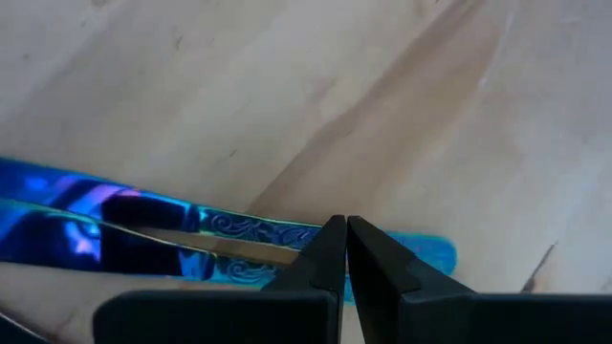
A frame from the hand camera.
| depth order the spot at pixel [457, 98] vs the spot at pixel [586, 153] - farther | The spot at pixel [586, 153] |
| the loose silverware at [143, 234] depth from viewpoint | 112 millimeters |
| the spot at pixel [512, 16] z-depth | 153 millimeters |
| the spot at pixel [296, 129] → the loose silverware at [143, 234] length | 70 millimeters |
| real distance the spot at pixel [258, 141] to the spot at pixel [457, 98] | 97 millimeters |
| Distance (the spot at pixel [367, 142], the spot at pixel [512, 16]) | 101 millimeters |
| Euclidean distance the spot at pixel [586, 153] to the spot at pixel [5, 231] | 265 millimeters |
